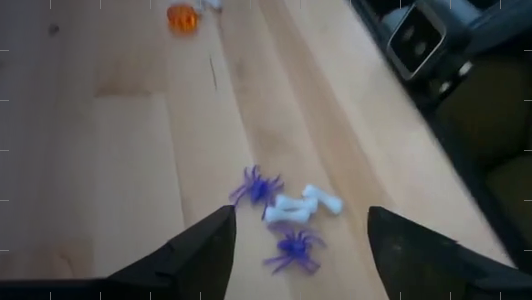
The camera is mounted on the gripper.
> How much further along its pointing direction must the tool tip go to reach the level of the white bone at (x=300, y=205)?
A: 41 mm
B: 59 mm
B
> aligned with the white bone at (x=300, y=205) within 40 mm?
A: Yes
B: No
A
